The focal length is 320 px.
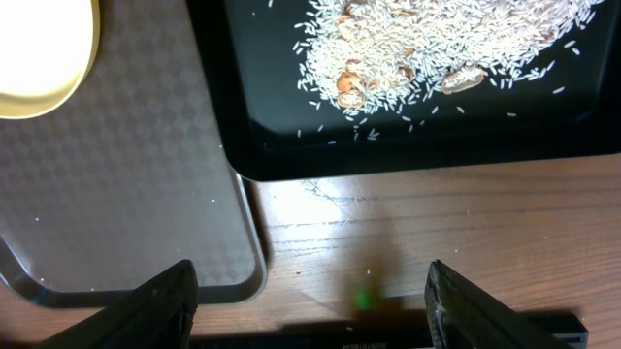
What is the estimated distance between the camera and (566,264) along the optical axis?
0.28m

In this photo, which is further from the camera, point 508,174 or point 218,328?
point 218,328

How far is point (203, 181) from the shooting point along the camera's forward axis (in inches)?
10.93

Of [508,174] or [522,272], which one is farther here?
[522,272]

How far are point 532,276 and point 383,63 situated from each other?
24.3 centimetres

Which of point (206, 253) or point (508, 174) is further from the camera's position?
point (206, 253)

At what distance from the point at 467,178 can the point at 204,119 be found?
21.8cm

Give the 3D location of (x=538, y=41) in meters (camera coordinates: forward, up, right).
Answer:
(0.204, 0.086, 0.151)

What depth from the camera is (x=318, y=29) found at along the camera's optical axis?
0.21m

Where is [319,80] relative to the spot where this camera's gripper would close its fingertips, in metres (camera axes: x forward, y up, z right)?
(0.136, 0.102, 0.009)

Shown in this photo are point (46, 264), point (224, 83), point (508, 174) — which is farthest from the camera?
point (46, 264)

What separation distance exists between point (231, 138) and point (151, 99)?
3.11 inches

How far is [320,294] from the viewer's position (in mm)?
324

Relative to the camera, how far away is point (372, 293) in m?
0.32

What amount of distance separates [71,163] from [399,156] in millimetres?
287

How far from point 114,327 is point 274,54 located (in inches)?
7.97

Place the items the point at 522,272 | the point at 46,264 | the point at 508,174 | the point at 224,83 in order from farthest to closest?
the point at 46,264
the point at 522,272
the point at 508,174
the point at 224,83

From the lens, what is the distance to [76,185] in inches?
11.57

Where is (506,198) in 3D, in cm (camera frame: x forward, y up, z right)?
(25.8, -2.1, 16.4)

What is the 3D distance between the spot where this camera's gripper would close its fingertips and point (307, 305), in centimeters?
26.1

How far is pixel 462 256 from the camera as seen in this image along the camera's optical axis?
11.30 inches

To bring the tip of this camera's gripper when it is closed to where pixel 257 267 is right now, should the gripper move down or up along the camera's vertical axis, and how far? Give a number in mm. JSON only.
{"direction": "down", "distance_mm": 58}

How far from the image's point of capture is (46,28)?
0.23m

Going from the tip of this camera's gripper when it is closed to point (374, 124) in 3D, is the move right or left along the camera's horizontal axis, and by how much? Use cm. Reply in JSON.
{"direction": "right", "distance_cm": 5.1}

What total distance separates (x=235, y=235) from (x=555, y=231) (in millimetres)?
283

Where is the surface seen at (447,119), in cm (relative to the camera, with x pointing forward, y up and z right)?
(23.3, 4.0, 10.4)

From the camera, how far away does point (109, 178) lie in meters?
0.29
